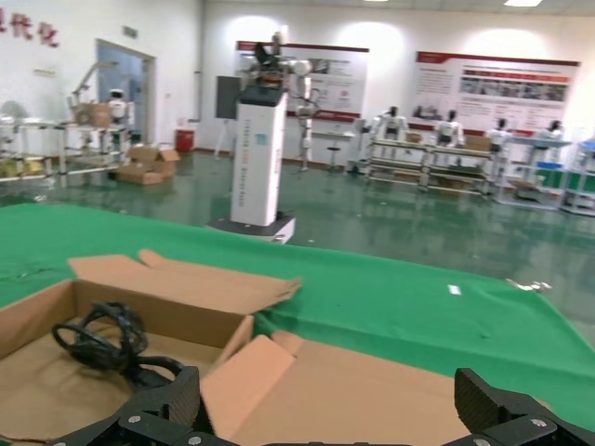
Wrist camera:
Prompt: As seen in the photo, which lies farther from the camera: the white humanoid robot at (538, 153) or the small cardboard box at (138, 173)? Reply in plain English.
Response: I think the white humanoid robot.

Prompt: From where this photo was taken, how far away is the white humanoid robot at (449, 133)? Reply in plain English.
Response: Roughly 609.6 cm from the viewpoint.

